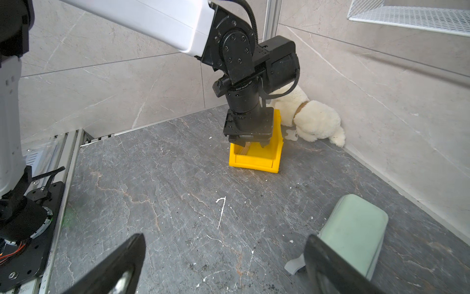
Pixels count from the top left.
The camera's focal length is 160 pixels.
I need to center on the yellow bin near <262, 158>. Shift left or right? Pretty sure it's right.
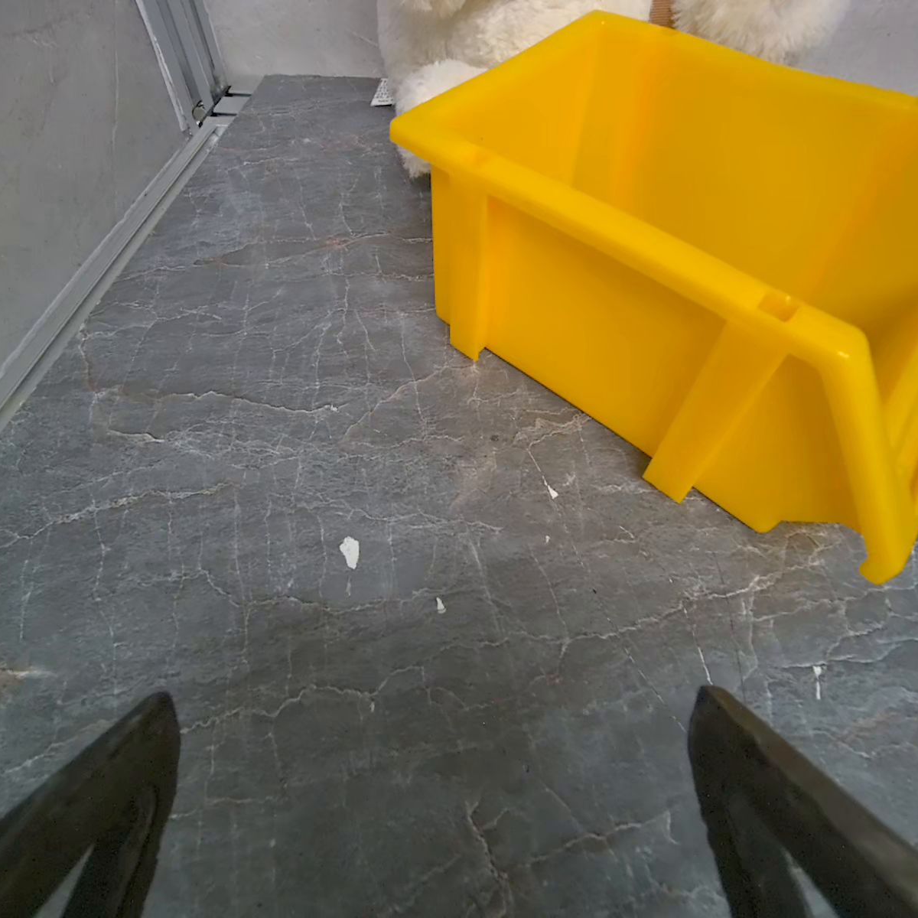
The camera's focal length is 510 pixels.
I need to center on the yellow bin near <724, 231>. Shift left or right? Pretty sure it's right.
